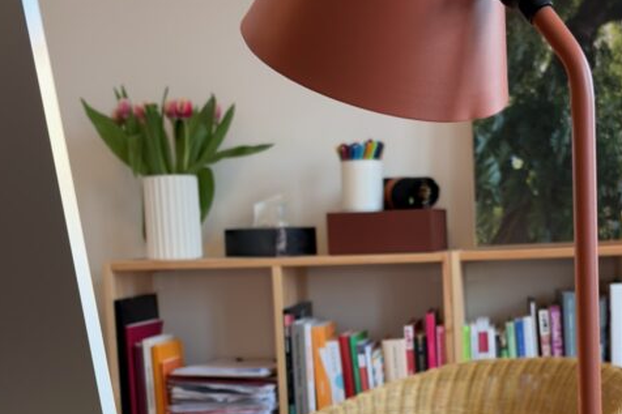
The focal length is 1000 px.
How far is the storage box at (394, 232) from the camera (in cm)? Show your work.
Endpoints: (326, 235), (447, 230)
Physical size ≈ 29.4 cm
Size in the image = √((447 − 326)² + (235 − 230)²) = 121 px
Distance from the camera = focal length × physical size ÷ size in the image = 1000 × 29.4 ÷ 121 = 243.0 cm
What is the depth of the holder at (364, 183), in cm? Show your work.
Endpoints: (362, 159), (361, 212)
Physical size ≈ 12.8 cm
Size in the image = √((362 − 361)² + (212 − 159)²) = 53 px
Distance from the camera = focal length × physical size ÷ size in the image = 1000 × 12.8 ÷ 53 = 241.5 cm
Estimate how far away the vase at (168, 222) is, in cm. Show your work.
Endpoints: (171, 174), (171, 260)
Physical size ≈ 20.9 cm
Size in the image = 260 − 174 = 86 px
Distance from the camera = focal length × physical size ÷ size in the image = 1000 × 20.9 ÷ 86 = 243.0 cm
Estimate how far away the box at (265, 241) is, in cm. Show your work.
Endpoints: (224, 242), (316, 241)
Physical size ≈ 22.4 cm
Size in the image = √((316 − 224)² + (242 − 241)²) = 92 px
Distance from the camera = focal length × physical size ÷ size in the image = 1000 × 22.4 ÷ 92 = 243.5 cm
